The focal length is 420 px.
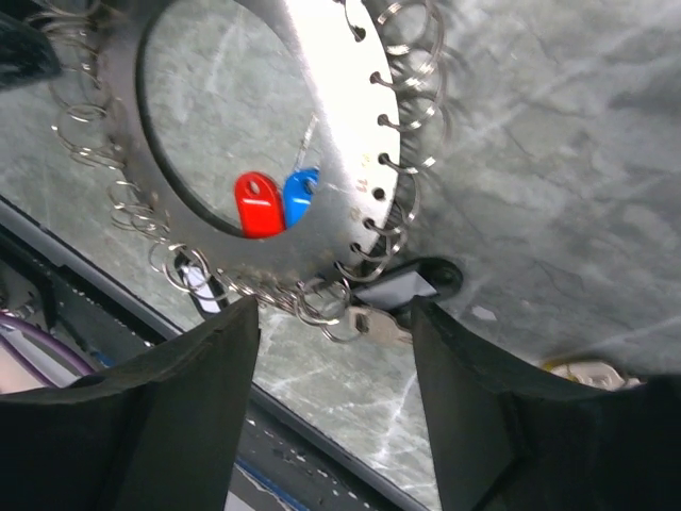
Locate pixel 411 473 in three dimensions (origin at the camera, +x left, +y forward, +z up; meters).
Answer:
(-0.033, 0.218, -0.115)

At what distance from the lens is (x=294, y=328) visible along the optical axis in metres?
0.200

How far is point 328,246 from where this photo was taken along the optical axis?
161 mm

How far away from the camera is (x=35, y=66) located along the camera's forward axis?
130mm

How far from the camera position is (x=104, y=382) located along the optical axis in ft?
0.244

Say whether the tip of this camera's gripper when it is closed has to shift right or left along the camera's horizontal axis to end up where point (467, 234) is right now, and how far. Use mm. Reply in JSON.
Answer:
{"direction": "right", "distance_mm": 44}

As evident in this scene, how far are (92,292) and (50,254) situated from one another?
4.1 cm

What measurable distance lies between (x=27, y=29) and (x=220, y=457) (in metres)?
0.138

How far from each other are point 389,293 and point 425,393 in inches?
1.77

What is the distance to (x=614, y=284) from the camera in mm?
122

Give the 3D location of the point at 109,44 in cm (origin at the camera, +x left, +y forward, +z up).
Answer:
(9.4, 16.2, 8.2)

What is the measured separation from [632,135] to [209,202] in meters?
0.154

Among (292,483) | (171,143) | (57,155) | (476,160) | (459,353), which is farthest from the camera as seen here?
(292,483)

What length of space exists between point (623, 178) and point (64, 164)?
9.76 inches

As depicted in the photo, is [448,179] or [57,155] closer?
[448,179]

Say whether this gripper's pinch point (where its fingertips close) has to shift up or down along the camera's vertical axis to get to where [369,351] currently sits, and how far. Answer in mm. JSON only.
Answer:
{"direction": "down", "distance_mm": 25}

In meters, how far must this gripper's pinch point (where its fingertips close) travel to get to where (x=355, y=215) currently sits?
0.033

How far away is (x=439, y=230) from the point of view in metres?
0.139

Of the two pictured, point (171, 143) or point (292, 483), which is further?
point (292, 483)

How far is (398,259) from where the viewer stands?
0.501 ft

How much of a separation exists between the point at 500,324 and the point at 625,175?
0.063 metres

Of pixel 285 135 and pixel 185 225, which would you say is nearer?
pixel 285 135

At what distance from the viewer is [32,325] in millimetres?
313

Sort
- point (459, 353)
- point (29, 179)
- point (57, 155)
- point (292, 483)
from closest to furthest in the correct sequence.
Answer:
1. point (459, 353)
2. point (57, 155)
3. point (29, 179)
4. point (292, 483)

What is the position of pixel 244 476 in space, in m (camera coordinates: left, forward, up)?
(0.077, 0.308, -0.165)

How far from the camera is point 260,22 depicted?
0.130 meters

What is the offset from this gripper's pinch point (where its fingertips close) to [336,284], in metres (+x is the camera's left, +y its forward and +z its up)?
(-0.001, 0.021, 0.006)
